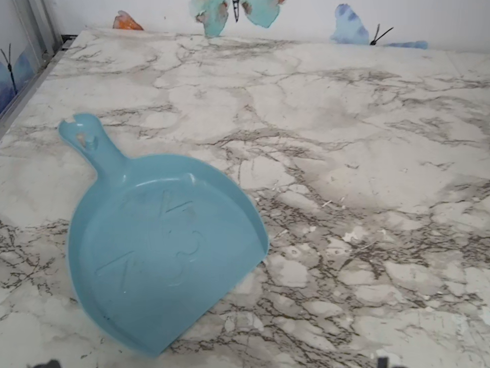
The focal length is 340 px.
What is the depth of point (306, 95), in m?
0.393
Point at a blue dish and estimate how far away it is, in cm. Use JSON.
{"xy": [162, 245], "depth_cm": 26.3}
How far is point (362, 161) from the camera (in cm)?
32.6
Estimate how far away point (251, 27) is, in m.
0.472
